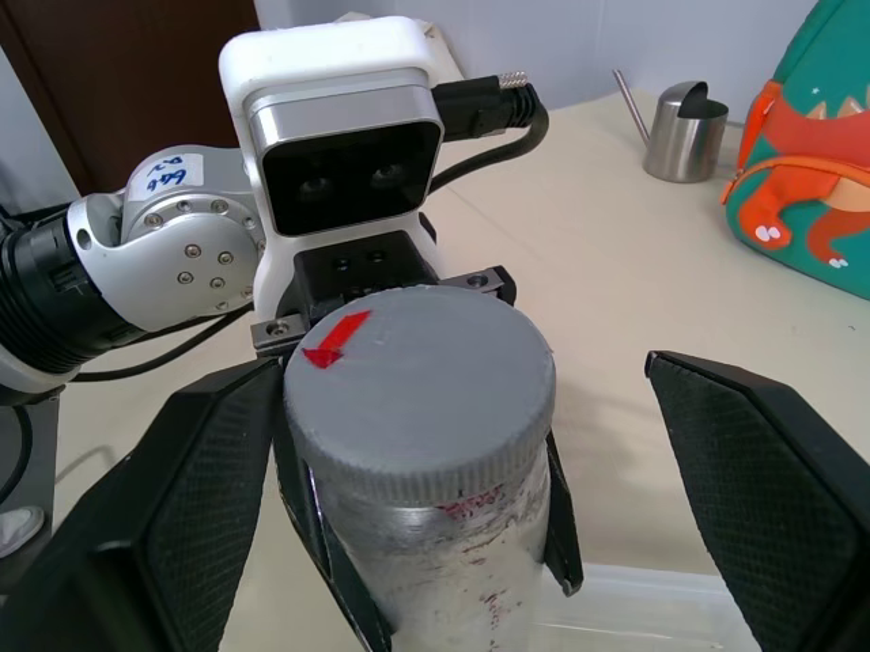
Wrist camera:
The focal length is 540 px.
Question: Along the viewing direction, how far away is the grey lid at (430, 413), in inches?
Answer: Roughly 3 in.

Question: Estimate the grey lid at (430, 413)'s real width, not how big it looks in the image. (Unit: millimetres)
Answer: Roughly 44 mm.

